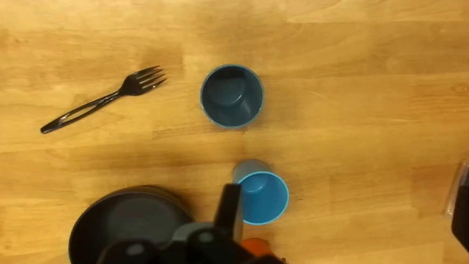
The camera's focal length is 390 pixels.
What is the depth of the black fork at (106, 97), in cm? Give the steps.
Physical size ≈ 15.8 cm
Edges: (51, 121), (163, 73)
Apparent size = √((163 − 51)² + (121 − 73)²) = 122 px
Depth = focal length × physical size / apparent size = 390 × 15.8 / 122 = 50.5 cm
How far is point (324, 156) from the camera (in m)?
0.61
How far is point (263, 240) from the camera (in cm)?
63.8
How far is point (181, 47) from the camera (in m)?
0.52
